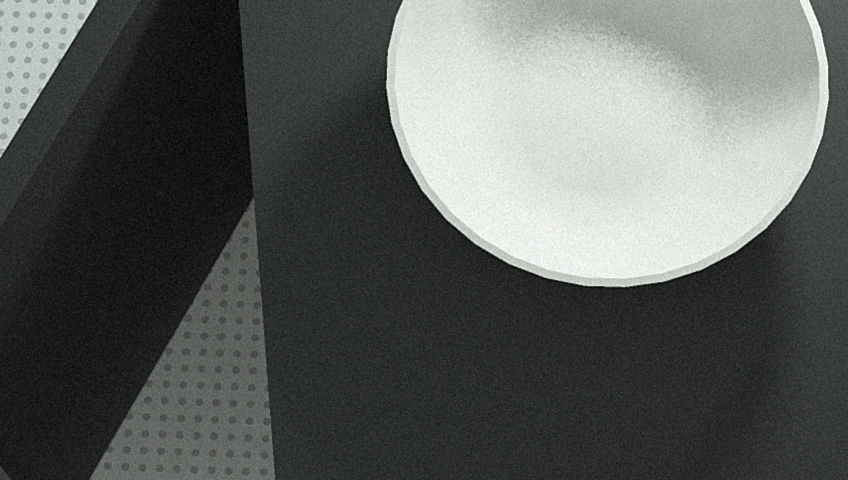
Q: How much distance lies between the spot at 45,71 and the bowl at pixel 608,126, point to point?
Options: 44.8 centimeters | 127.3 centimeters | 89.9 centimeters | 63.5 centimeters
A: 44.8 centimeters
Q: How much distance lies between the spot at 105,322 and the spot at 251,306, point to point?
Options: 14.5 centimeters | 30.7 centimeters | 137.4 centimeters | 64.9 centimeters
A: 14.5 centimeters
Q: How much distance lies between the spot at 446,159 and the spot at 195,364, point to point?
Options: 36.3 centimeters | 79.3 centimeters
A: 36.3 centimeters
